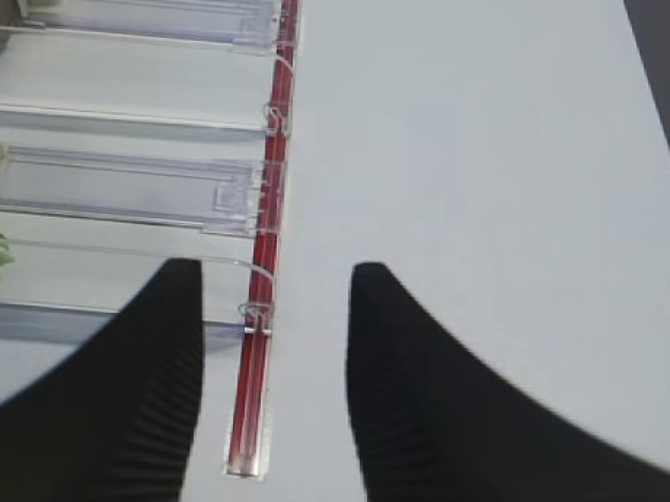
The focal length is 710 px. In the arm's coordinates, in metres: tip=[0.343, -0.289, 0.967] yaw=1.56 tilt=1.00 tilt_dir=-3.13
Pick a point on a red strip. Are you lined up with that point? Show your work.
Red strip: pixel (268, 261)
Going straight down, the gripper lands at: (296, 489)
Offset right in the image ≈ -0.011 m
Offset up in the image ≈ 0.093 m
Image right, in the arm's axes = (cos(yaw), sin(yaw)) = (cos(1.56), sin(1.56)) = (0.011, 1.000)
Image up, in the arm's axes = (-sin(yaw), cos(yaw)) = (-1.000, 0.011)
Move = offset right × image right + offset up × image up = -0.011 × (0.011, 1.000) + 0.093 × (-1.000, 0.011) = (-0.093, -0.010) m
Target = tip + move = (0.343, -0.289) + (-0.093, -0.010) = (0.250, -0.299) m
Distance to move = √((-0.093)² + (-0.010)²) = 0.094 m
Lined up (within 0.02 m)? 0.094 ≥ 0.02, so no
